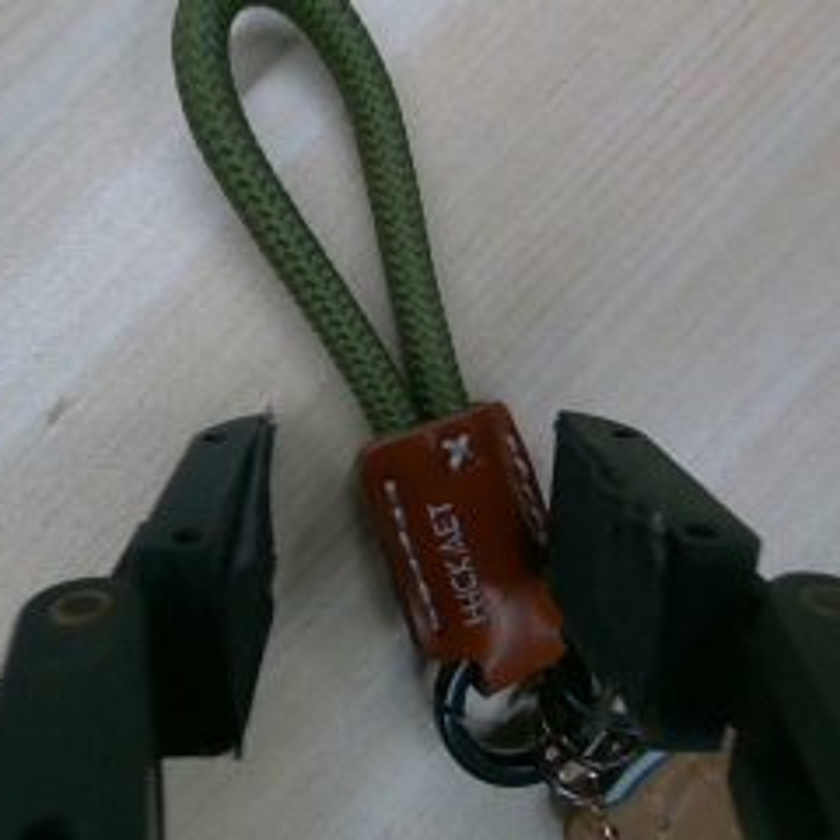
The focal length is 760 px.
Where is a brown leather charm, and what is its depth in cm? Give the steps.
Location: (449, 470)
Opposite edges: (431, 426), (513, 683)
Span in pixels = √((513 − 431)² + (683 − 426)²) = 270 px
Physical span ≈ 3.8 cm
Depth = focal length × physical span / span in pixels = 760 × 3.8 / 270 = 10.7 cm
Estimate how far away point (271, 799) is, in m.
0.12
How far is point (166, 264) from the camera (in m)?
0.11
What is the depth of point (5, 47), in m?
0.10
